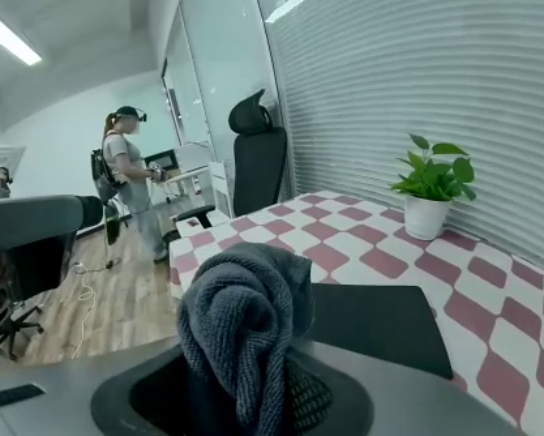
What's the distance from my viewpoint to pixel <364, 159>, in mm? roughly 638 mm
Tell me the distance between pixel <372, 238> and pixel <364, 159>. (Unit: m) roughly 0.317 m
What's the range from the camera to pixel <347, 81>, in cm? roughly 57.1 cm
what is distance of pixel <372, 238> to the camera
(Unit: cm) roughly 44.0 cm
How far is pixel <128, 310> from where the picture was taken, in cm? roughly 117.1 cm
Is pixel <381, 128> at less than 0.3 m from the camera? no
